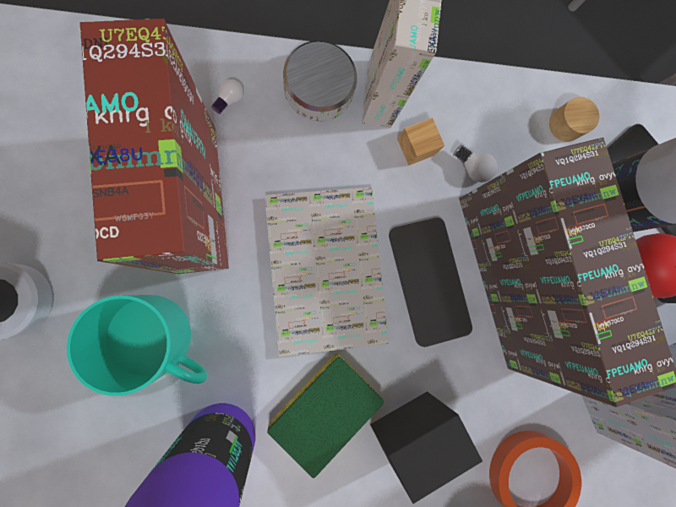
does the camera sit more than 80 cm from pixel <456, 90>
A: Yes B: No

B

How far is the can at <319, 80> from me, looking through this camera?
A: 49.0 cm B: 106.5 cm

A

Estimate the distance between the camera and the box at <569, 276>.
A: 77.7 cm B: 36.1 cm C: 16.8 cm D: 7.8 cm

B

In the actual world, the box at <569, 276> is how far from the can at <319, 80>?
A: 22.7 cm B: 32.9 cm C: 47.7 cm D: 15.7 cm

B

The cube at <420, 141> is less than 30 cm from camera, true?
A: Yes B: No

B

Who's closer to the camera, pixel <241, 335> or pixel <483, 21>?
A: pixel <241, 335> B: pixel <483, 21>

A

